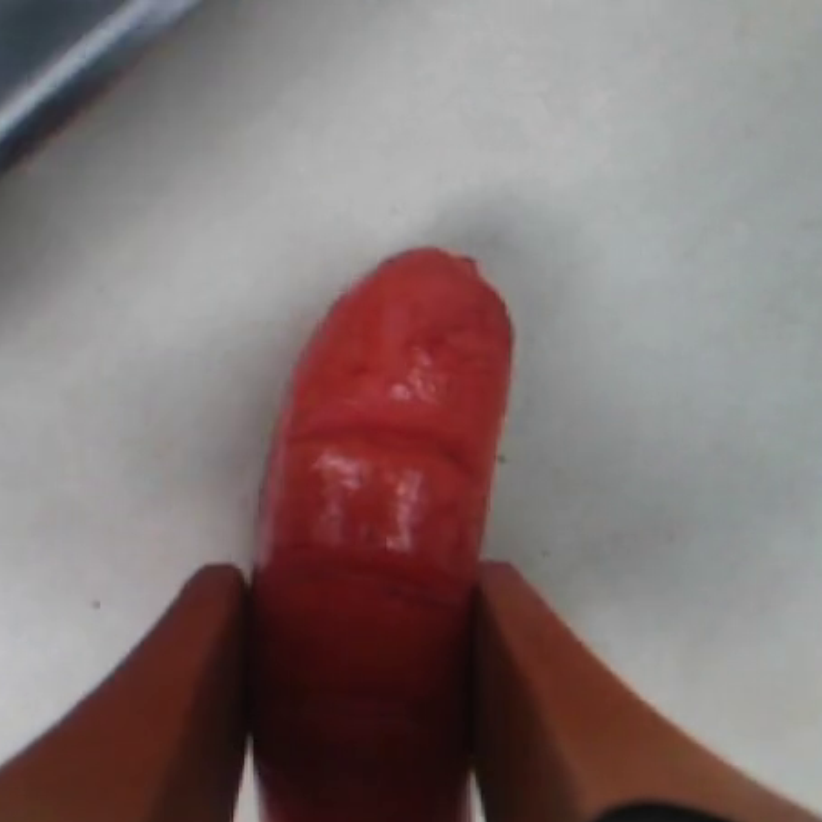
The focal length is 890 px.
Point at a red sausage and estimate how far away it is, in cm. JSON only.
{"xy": [387, 438], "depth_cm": 10.2}
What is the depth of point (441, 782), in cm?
7.0
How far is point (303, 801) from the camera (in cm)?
6.7
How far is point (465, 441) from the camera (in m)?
0.10
